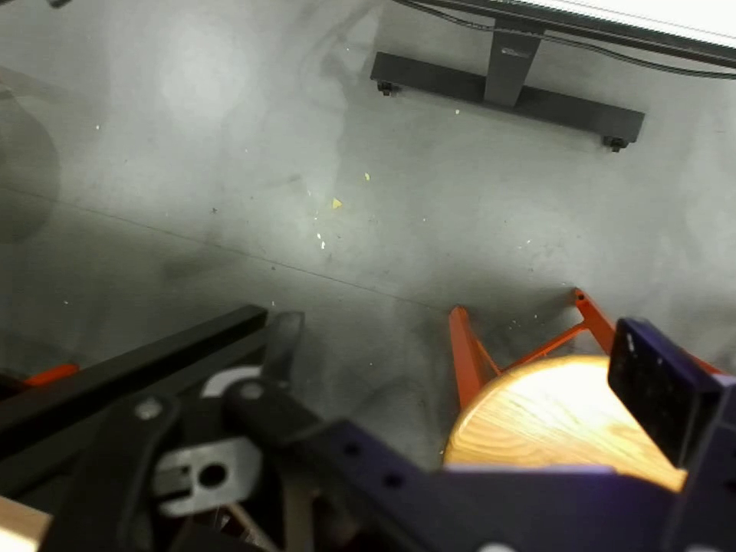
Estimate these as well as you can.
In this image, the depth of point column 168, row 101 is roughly 1.43 meters.
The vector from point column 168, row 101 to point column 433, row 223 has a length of 0.75 meters.
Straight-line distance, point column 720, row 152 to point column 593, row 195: 0.27 meters.
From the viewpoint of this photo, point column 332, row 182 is 1.37 meters away.
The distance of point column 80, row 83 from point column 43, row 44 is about 0.15 meters.
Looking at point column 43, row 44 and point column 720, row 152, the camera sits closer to point column 720, row 152.
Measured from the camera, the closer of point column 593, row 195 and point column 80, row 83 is point column 593, row 195.
